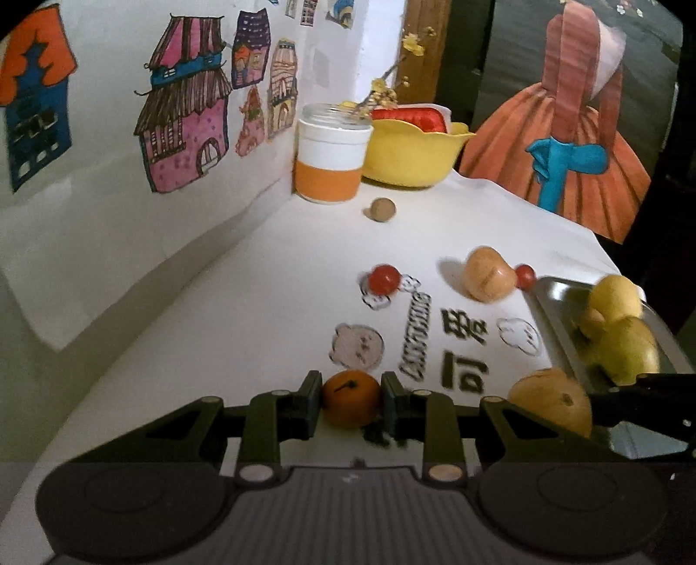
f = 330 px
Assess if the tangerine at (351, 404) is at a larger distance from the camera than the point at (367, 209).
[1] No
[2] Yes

[1]

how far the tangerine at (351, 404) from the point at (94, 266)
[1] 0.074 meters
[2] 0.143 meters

[2]

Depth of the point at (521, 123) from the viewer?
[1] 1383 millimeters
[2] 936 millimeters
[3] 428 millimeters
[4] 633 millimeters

[4]

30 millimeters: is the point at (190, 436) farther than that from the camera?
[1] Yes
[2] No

[1]

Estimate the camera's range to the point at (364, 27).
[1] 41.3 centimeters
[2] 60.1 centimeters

[1]

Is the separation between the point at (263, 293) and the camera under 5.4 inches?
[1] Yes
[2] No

[2]

